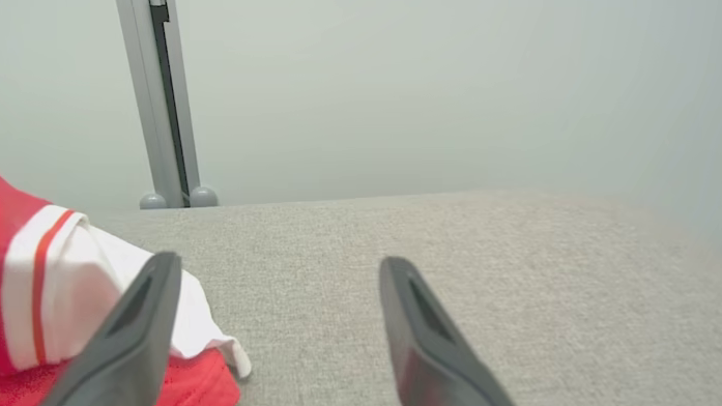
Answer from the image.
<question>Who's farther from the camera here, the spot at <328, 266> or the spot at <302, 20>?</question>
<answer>the spot at <302, 20></answer>
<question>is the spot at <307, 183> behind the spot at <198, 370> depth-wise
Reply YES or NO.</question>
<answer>YES</answer>
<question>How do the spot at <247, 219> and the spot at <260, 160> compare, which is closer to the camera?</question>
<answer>the spot at <247, 219></answer>
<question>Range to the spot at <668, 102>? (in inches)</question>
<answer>29.3 inches</answer>
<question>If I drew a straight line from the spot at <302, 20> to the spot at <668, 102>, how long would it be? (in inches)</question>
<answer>19.8 inches</answer>
